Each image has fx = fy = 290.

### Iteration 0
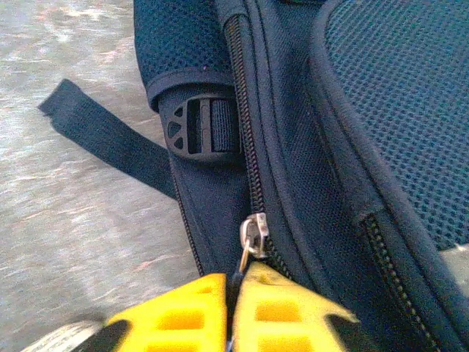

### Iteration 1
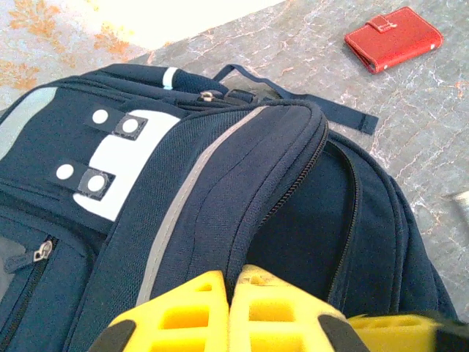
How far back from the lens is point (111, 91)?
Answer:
0.292 m
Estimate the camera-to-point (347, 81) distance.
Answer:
0.383 m
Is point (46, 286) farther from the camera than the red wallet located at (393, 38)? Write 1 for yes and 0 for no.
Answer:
0
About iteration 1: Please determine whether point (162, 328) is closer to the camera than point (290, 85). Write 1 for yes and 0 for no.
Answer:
1
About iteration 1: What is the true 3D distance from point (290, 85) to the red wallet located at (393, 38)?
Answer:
0.153 m
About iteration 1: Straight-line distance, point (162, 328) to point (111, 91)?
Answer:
0.280 m
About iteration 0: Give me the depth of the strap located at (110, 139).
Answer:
0.172 m
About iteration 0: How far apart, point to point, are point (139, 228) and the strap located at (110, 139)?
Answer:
0.056 m
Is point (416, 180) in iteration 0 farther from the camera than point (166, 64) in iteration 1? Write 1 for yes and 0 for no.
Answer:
0
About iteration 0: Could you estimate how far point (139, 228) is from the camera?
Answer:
0.166 m
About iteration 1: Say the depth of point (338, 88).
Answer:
0.380 m
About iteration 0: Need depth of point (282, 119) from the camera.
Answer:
0.092 m
